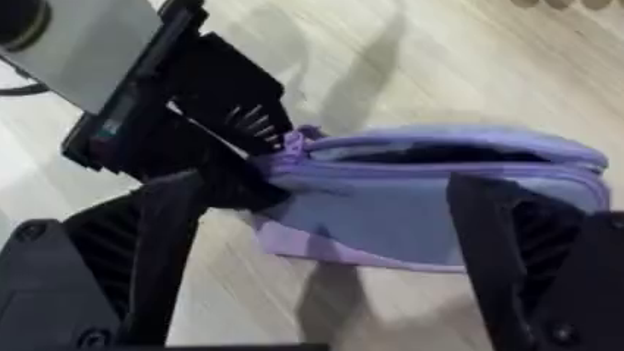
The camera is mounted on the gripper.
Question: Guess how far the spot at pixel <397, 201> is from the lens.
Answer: approx. 30.4 cm

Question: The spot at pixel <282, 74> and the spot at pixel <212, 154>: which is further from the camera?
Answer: the spot at pixel <282, 74>

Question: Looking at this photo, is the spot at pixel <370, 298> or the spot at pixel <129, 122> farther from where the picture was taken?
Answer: the spot at pixel <370, 298>

